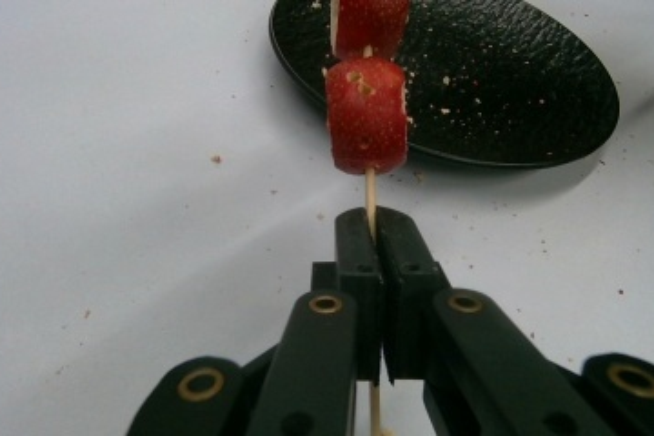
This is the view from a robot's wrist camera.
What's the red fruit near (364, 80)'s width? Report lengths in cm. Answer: 1.8 cm.
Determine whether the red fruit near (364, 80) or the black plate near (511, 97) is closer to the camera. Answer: The red fruit.
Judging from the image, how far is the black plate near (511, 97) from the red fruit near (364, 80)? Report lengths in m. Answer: 0.178 m.
